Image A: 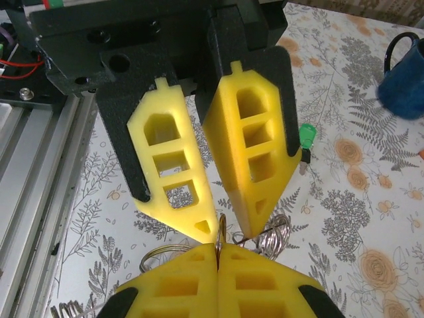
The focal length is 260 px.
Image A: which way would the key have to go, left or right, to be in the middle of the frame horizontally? left
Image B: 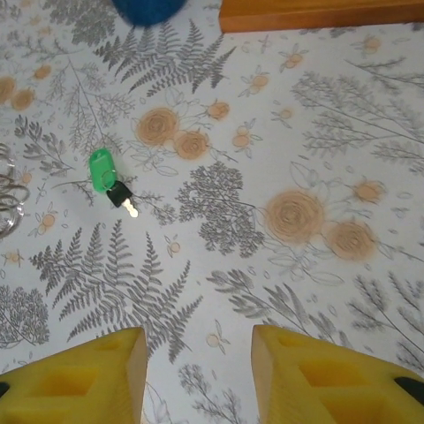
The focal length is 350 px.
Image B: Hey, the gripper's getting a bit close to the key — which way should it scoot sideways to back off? right
